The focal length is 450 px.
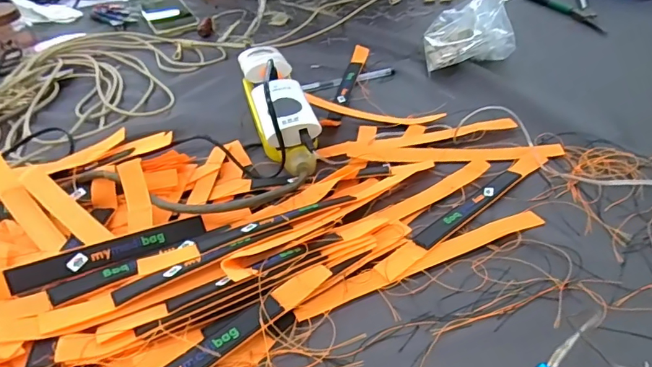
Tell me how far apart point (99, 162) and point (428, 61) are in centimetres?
41.4

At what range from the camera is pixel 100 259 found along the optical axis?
359 mm

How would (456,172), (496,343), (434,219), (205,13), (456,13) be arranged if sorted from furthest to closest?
(205,13), (456,13), (456,172), (434,219), (496,343)

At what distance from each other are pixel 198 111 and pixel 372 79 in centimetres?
22.8

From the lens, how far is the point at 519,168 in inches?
17.03

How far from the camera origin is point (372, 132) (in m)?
0.52

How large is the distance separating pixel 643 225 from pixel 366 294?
9.62 inches

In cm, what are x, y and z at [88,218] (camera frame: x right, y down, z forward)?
(-19.9, 3.1, 40.7)

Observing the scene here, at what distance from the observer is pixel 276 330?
1.040ft

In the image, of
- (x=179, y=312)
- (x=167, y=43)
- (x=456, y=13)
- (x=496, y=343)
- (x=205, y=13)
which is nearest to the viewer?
(x=496, y=343)

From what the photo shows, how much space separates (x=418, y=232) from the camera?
1.257 feet

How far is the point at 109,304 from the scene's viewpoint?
328 millimetres

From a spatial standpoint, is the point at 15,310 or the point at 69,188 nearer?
the point at 15,310

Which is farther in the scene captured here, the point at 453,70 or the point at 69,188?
the point at 453,70

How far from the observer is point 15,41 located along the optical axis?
0.78 meters

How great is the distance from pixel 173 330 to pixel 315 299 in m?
0.10

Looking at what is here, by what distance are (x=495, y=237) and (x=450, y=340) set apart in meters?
0.11

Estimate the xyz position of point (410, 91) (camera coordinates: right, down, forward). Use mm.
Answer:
(110, -117, 580)

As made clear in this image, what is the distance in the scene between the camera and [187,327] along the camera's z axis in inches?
12.37

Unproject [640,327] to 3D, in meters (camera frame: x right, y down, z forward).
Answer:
(0.216, 0.098, 0.287)

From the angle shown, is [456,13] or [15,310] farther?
[456,13]

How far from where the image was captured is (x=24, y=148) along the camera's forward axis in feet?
1.92

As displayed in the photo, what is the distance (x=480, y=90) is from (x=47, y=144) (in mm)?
513
